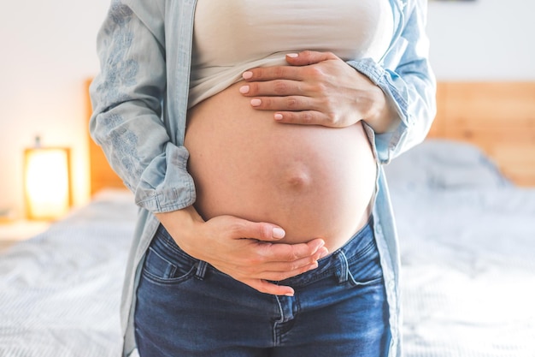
The real width of the glowing lamp at [47, 182] is roughly 0.6 feet.
Of the glowing lamp at [47, 182] and the belt loop at [342, 267], the one in front from the camera's view is the belt loop.
Of the belt loop at [342, 267] and the glowing lamp at [47, 182], the object with the longer maximum extent is the glowing lamp.
